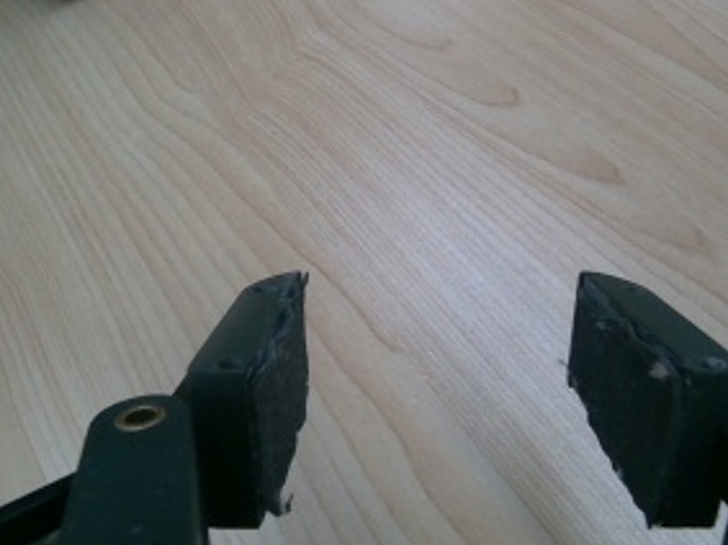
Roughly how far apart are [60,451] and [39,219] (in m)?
0.103

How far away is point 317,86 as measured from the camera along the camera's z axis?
9.34 inches

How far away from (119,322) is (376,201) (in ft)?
0.341

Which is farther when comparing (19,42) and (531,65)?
(19,42)

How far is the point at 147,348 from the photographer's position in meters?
0.201

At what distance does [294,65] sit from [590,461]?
7.68 inches

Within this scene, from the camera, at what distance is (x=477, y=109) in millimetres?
211

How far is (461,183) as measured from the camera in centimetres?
19.8

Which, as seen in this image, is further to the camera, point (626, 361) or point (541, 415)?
point (541, 415)

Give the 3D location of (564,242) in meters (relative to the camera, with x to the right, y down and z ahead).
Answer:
(0.065, -0.010, 0.178)

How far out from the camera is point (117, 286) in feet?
0.712

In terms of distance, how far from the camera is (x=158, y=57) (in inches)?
10.69

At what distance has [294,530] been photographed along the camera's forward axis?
0.161m

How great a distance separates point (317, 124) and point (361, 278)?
74mm

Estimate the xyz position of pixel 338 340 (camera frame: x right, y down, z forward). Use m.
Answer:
(-0.008, 0.022, 0.184)

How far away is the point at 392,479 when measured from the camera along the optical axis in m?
0.160

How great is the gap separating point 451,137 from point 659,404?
154 mm

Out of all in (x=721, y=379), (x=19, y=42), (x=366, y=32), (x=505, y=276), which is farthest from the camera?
(x=19, y=42)

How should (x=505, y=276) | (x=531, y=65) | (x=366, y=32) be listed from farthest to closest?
(x=366, y=32)
(x=531, y=65)
(x=505, y=276)

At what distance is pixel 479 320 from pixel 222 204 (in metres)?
0.111

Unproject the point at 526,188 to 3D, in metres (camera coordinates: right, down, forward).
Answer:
(0.056, -0.029, 0.191)

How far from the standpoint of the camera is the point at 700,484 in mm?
70

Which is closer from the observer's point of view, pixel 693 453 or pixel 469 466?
pixel 693 453
